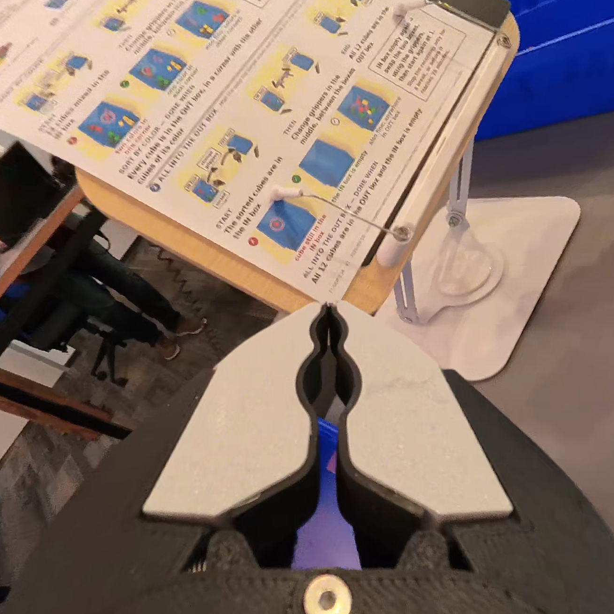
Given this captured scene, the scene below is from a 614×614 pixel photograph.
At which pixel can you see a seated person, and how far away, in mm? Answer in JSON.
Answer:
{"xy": [99, 291], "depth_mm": 2207}

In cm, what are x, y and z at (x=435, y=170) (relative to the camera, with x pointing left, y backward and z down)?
(-8.7, -26.0, -9.1)

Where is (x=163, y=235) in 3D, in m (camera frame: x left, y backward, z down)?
(0.093, -0.261, -0.045)

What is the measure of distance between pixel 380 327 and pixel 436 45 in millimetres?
318

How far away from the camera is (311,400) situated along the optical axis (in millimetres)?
102

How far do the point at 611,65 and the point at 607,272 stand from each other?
22.3 cm

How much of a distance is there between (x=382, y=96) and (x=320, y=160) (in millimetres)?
77

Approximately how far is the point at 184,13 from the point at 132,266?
415.3 centimetres

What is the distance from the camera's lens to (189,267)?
3.17m

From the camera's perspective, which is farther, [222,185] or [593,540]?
[222,185]

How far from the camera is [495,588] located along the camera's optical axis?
1.80 inches

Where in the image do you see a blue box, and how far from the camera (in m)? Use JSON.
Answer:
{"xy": [603, 46], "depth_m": 0.374}

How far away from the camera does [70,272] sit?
2.12m

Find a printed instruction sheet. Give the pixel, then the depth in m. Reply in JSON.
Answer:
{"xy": [221, 80], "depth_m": 0.298}

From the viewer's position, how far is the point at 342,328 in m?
0.11

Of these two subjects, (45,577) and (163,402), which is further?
(163,402)

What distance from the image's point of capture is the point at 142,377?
8.462ft

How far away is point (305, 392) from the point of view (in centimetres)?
9.0

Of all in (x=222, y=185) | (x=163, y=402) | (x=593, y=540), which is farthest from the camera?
(x=163, y=402)

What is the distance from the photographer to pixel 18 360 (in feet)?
10.86
